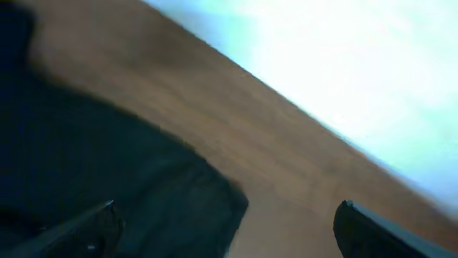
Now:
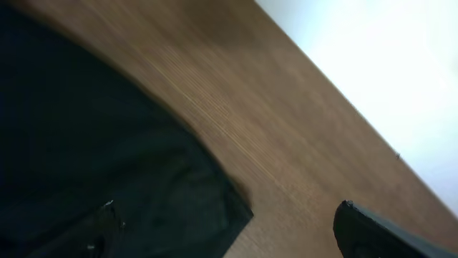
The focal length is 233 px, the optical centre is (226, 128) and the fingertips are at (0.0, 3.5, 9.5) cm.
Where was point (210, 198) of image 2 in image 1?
[214, 195]
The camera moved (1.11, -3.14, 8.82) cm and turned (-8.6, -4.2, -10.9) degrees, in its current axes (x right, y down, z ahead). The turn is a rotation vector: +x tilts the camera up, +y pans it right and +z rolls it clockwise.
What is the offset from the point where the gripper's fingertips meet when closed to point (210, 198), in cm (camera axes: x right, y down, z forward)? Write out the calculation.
In image 1: (214, 195)
Lens distortion: small
With the camera's turn undone = (214, 195) rotated by (8.6, 4.2, 10.9) degrees = (222, 157)
Disparity in y = 157 - 198 = -41 px
Pixels from centre = 157 - 128 = 29 px
Depth = (focal length * move down - pixels from centre * move ahead) / disparity = (233 * (-3.14) - 29 * 8.82) / (-41) = (-731.62 - 255.78) / (-41) = -987.4 / (-41) = 24.1 cm
Right of the camera = (x - centre x) * depth / focal length = (210 - 226) * 24.1 / 233 = -1.7 cm
Down from the camera = (y - centre y) * depth / focal length = (198 - 128) * 24.1 / 233 = 7.2 cm
Offset = (right, down, depth) - fingertips = (-1.7, 7.2, 24.1) - (0.0, 3.5, 9.5) = (-1.7, 3.7, 14.6) cm
Between the fingers? no
